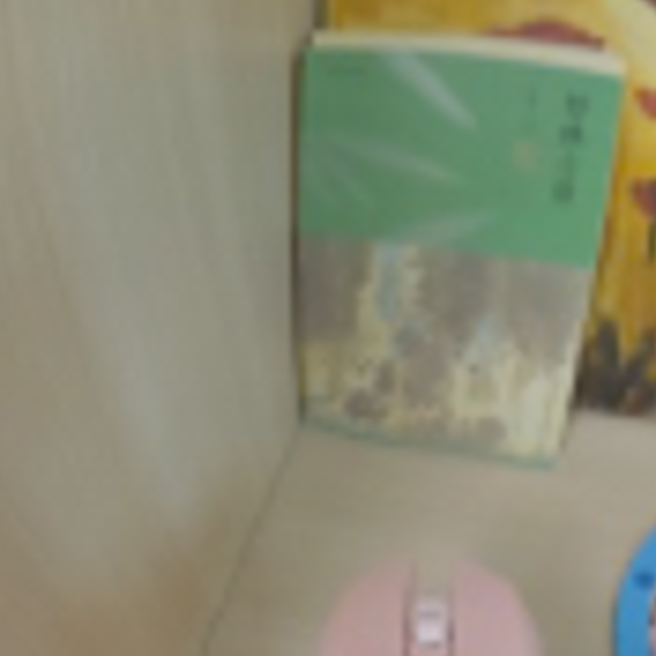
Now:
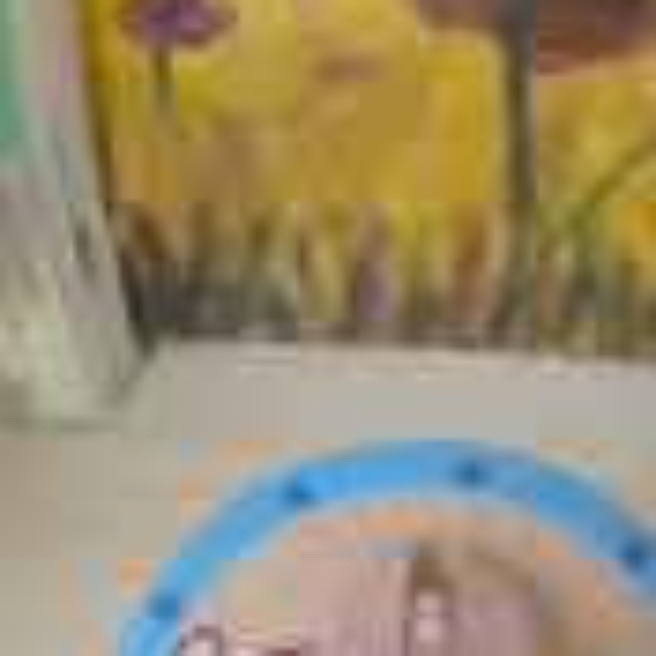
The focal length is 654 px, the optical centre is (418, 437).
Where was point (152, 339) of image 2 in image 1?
[580, 408]
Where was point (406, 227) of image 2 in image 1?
out of view
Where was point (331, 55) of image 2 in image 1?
out of view
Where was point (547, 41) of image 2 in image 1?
out of view
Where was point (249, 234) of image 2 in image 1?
out of view
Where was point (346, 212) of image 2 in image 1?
out of view
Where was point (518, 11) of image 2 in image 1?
out of view
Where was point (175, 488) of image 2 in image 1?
[624, 507]
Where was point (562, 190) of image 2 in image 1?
out of view
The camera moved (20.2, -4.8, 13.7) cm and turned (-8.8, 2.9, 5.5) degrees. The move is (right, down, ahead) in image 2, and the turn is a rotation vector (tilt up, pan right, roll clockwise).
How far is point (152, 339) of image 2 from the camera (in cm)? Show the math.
Same point in image 1: (580, 408)
Lens distortion: too large to triangulate
Estimated depth ~ 28.8 cm
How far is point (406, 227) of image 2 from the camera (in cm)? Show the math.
Same point in image 1: out of view, so can't triangulate
Estimated depth ~ 23.9 cm
